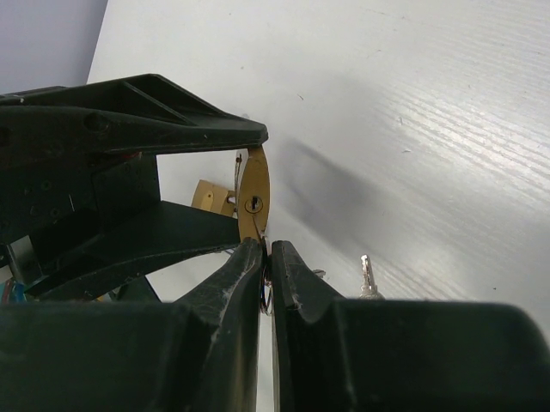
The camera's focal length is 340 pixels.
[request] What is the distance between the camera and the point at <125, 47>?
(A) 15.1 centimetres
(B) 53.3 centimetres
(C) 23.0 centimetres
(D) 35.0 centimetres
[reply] (B)
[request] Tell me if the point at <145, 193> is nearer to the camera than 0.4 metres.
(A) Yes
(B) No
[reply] (A)
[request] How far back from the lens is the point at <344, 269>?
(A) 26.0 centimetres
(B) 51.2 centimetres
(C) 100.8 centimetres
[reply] (A)
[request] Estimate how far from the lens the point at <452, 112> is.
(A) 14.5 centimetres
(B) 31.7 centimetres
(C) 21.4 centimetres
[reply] (C)
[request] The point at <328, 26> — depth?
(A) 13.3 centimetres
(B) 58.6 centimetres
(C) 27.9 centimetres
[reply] (C)
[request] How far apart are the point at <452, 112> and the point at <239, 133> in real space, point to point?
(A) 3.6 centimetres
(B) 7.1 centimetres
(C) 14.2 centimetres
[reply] (C)
